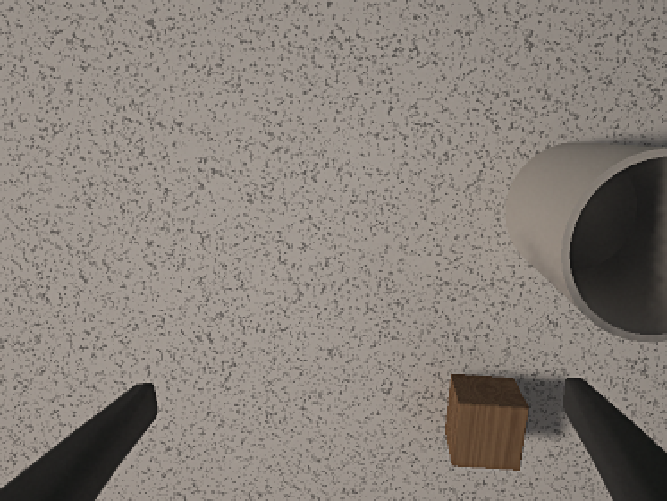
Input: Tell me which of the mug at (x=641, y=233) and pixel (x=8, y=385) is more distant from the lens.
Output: pixel (x=8, y=385)
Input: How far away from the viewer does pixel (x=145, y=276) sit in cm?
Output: 31.5cm
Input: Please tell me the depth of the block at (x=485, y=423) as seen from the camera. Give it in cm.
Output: 27.5cm
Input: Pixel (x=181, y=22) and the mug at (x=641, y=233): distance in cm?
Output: 25.5cm
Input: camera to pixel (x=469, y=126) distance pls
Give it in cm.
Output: 28.0cm
